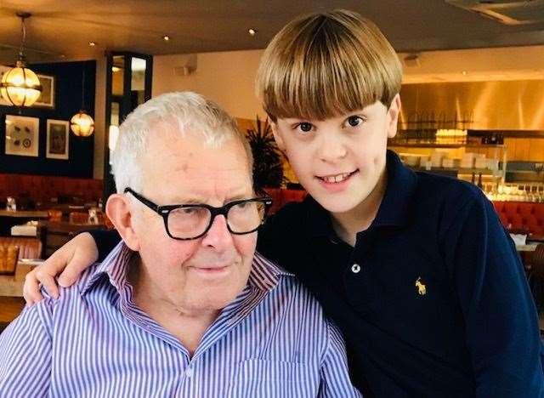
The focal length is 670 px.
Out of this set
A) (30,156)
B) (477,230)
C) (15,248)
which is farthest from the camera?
(30,156)

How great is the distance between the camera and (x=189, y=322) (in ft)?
4.75

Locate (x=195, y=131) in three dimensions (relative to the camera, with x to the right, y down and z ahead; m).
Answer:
(-0.15, -0.13, 1.32)

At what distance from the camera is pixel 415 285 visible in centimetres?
135

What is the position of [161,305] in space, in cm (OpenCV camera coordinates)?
(-24, 23, 145)

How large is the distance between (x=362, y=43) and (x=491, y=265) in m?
0.49

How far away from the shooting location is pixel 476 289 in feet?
4.10

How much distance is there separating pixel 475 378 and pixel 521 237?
20.2 feet

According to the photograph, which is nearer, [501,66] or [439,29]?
[439,29]

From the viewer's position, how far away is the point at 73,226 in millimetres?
5039

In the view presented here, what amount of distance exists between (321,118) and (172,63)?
11493mm

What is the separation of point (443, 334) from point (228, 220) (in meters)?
0.48

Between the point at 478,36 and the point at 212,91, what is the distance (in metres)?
5.53

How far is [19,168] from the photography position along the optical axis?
525 inches

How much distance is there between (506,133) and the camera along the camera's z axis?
11242 mm

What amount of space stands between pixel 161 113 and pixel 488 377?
31.3 inches

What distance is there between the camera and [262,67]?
1374 millimetres

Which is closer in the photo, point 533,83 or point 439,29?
point 439,29

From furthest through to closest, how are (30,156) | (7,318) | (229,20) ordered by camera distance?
(30,156) → (229,20) → (7,318)

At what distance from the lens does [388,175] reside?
146 cm

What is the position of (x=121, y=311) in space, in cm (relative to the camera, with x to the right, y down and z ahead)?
(-31, 24, 141)

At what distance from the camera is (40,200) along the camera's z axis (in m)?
12.7

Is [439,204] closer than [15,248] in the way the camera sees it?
Yes
